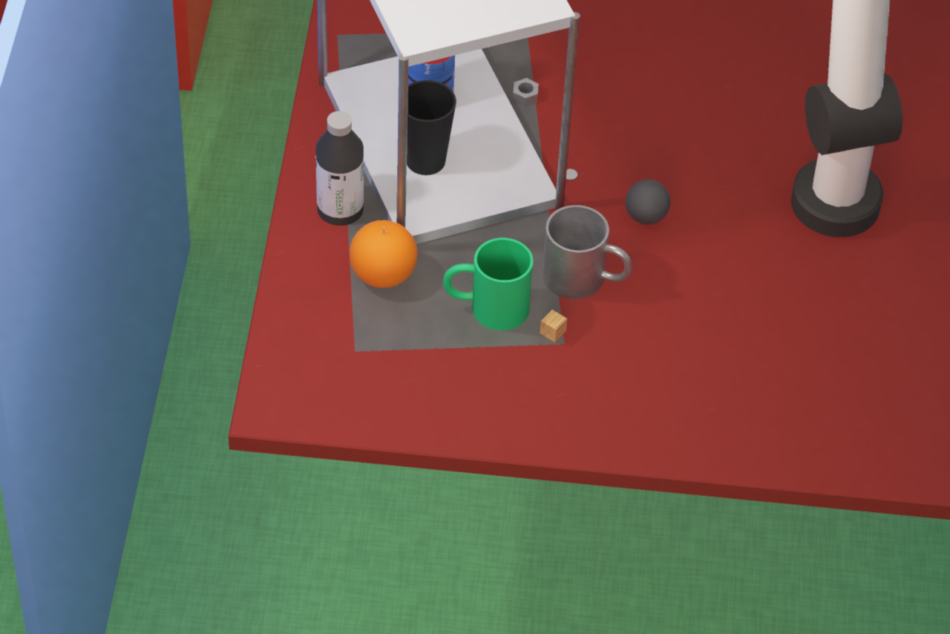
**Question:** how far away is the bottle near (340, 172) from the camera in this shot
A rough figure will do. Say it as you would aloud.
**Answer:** three hundred thirty-four centimetres

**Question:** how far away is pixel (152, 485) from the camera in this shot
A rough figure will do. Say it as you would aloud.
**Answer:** four hundred twenty-four centimetres

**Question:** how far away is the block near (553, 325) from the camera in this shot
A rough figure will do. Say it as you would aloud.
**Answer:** three hundred twenty-nine centimetres

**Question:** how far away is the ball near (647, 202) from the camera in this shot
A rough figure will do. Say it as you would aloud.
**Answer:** three hundred thirty-nine centimetres

